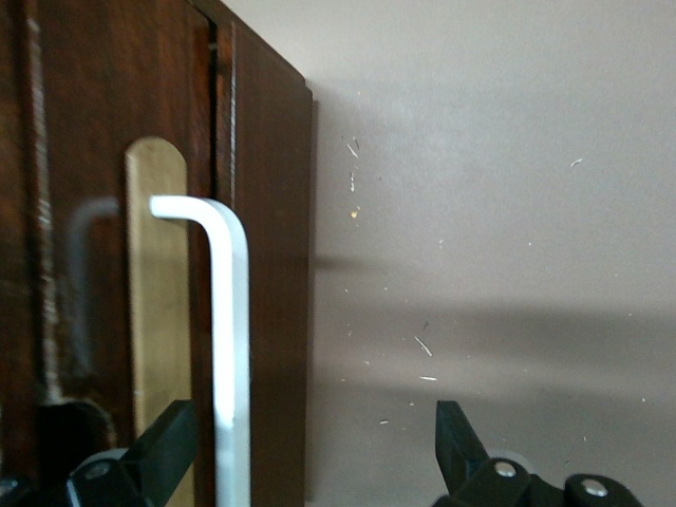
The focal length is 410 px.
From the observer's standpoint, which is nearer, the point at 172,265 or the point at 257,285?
the point at 172,265

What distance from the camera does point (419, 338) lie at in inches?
11.06

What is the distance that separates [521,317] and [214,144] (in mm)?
209

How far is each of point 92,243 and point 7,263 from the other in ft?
0.075

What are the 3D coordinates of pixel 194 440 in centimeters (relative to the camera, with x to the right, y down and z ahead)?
(-5.5, 6.8, 15.2)

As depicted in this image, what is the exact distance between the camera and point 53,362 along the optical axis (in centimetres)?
11.1

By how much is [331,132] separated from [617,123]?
0.175 metres

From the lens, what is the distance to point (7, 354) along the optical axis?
10.2cm

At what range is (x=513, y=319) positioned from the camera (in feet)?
0.864

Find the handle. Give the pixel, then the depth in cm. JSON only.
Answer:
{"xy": [230, 338], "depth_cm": 14.1}

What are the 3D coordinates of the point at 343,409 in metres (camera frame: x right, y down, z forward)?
(0.002, 0.111, 0.301)

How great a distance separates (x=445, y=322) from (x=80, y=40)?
24.0 centimetres

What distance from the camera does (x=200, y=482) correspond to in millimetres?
172

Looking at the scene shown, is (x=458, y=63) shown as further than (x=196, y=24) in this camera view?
Yes

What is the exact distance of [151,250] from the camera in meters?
0.143

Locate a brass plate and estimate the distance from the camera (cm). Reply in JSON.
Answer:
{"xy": [160, 318], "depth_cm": 14.9}

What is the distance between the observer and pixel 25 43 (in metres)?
0.101

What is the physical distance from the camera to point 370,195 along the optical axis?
281 millimetres

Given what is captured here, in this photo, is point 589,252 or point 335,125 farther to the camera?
point 335,125
